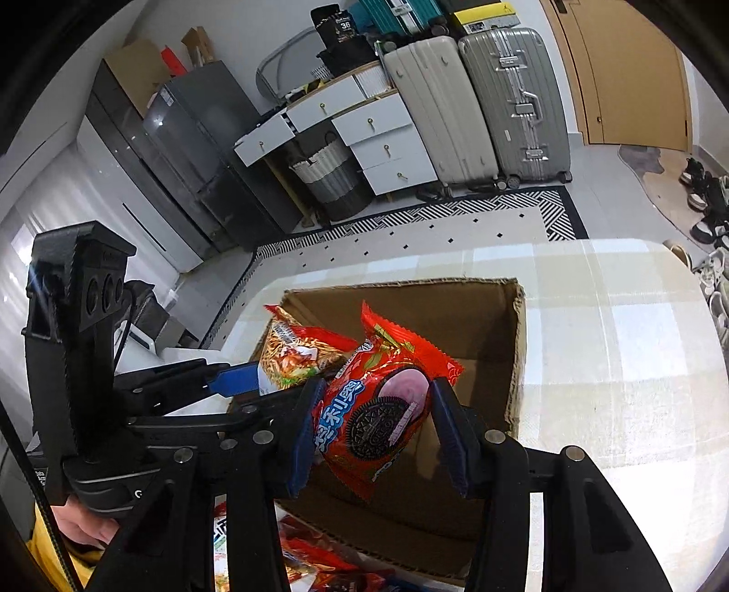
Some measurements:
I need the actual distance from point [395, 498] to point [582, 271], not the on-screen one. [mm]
Roughly 306 millimeters.
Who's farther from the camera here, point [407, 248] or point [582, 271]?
Point [407, 248].
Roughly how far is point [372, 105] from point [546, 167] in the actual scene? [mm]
Roughly 956 millimeters.
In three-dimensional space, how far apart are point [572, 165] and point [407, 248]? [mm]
Roughly 1185 millimeters.
